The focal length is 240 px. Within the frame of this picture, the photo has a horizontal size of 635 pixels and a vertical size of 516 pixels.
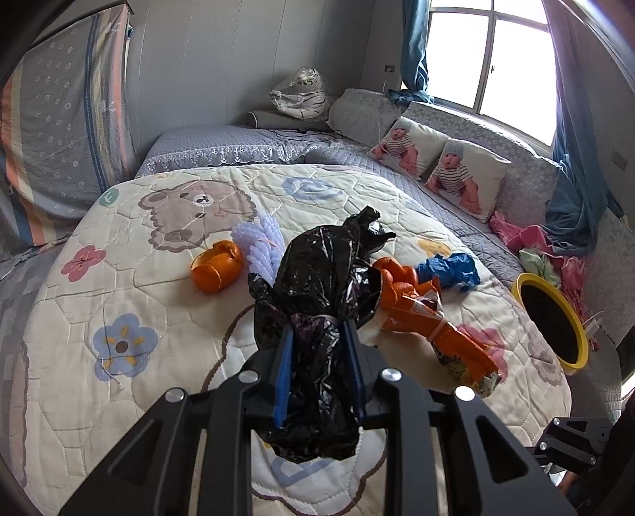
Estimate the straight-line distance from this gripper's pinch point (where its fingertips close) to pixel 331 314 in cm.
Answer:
1.5

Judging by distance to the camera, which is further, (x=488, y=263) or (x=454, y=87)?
(x=454, y=87)

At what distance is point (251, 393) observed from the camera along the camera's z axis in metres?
0.070

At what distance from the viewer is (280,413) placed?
6.6 centimetres

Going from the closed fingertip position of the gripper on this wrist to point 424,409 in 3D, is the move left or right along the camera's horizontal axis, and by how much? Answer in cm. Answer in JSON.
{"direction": "right", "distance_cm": 3.2}

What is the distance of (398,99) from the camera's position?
141.3 cm

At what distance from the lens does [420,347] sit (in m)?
0.220

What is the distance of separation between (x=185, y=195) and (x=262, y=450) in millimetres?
414

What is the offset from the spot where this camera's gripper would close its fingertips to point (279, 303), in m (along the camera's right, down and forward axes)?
(-0.022, -0.016, 0.007)

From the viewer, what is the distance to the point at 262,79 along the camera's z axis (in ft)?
5.403

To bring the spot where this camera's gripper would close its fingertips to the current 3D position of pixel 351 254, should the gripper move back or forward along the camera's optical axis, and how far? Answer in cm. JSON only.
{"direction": "forward", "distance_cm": 2.0}

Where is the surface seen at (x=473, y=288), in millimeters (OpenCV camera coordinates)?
(219, 26, 294)

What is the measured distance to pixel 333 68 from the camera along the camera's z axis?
182.5 centimetres

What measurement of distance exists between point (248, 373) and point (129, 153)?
1.923 metres

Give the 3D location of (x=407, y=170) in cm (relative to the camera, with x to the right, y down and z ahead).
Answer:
(49.2, -54.8, 119.3)

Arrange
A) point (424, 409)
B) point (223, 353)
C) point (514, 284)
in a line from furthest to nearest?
1. point (514, 284)
2. point (223, 353)
3. point (424, 409)

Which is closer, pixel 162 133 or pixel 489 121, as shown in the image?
pixel 489 121

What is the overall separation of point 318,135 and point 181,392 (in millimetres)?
1973

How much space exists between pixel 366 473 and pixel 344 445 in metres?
0.095

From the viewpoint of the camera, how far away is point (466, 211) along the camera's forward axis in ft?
3.205

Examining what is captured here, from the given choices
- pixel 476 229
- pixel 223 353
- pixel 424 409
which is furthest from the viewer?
pixel 476 229

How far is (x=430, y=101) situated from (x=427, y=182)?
0.899 m

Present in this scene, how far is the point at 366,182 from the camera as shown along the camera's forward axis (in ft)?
1.696

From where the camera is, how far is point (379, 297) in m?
0.143

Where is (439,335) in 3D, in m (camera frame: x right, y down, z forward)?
(0.107, 0.057, 0.191)

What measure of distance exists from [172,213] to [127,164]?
1525mm
